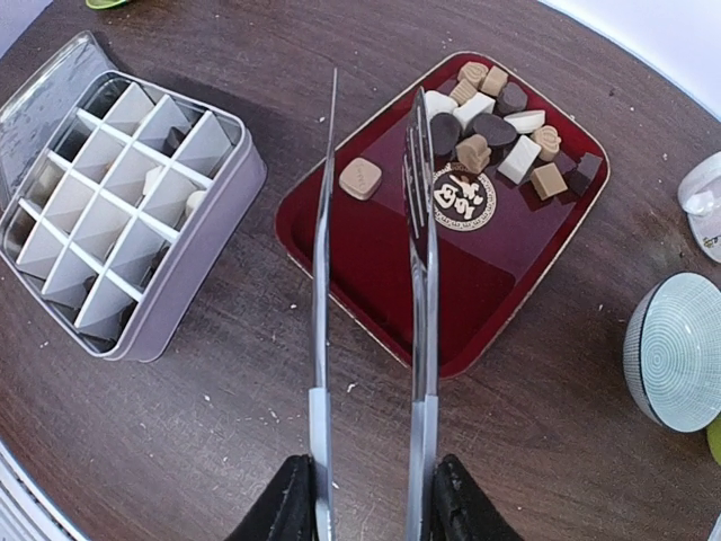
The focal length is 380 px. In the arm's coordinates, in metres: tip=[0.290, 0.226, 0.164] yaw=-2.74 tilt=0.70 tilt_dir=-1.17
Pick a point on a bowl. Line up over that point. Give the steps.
Bowl: pixel (671, 346)
Spot straight below the gripper: (371, 415)
Error right in the picture ≈ 0.240 m
Error up in the picture ≈ 0.028 m
Picture right, in the arm's axes = (cos(yaw), sin(yaw)) = (cos(-2.74), sin(-2.74)) = (-0.920, -0.391)
Picture up, in the arm's axes = (-sin(yaw), cos(yaw)) = (0.391, -0.920)
Move = error right × picture right + error up × picture up = 0.240 × (-0.920, -0.391) + 0.028 × (0.391, -0.920) = (-0.210, -0.120) m
Goal = tip + move = (0.290, 0.226) + (-0.210, -0.120) = (0.080, 0.106) m
Length of the move = √((-0.210)² + (-0.120)²) = 0.242 m
Already lined up (within 0.02 m)? 0.242 ≥ 0.02, so no
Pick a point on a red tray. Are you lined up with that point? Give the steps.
Red tray: pixel (493, 264)
Spot straight below the gripper: (371, 415)
Error right in the picture ≈ 0.089 m
Error up in the picture ≈ 0.101 m
Picture right, in the arm's axes = (cos(yaw), sin(yaw)) = (cos(-2.74), sin(-2.74)) = (-0.920, -0.391)
Picture up, in the arm's axes = (-sin(yaw), cos(yaw)) = (0.391, -0.920)
Move = error right × picture right + error up × picture up = 0.089 × (-0.920, -0.391) + 0.101 × (0.391, -0.920) = (-0.042, -0.128) m
Goal = tip + move = (0.290, 0.226) + (-0.042, -0.128) = (0.248, 0.098) m
Length of the move = √((-0.042)² + (-0.128)²) = 0.135 m
Lined up (within 0.02 m)? 0.135 ≥ 0.02, so no
